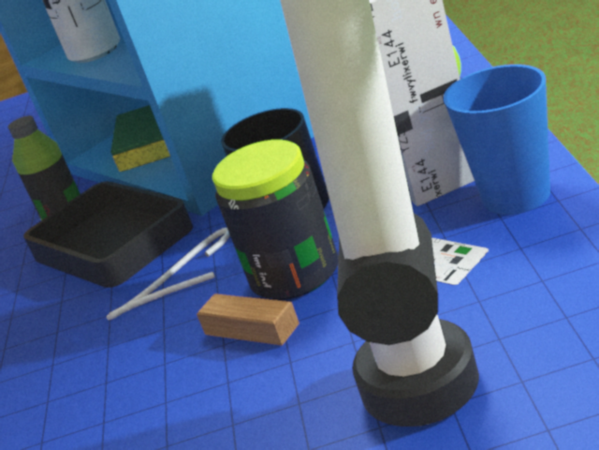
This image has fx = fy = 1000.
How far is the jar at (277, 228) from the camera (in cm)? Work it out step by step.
Actual span ≈ 14.0 cm
Edge pixels: (250, 146), (300, 295)
Span in pixels = √((300 - 250)² + (295 - 146)²) = 157 px
Depth = focal length × actual span / span in pixels = 1000 × 14.0 / 157 = 89.2 cm
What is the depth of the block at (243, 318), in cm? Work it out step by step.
Actual span ≈ 8.9 cm
Edge pixels: (198, 312), (297, 325)
Span in pixels = √((297 - 198)² + (325 - 312)²) = 100 px
Depth = focal length × actual span / span in pixels = 1000 × 8.9 / 100 = 89.0 cm
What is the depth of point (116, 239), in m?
1.089
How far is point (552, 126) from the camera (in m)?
2.365
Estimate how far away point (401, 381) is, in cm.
70.7
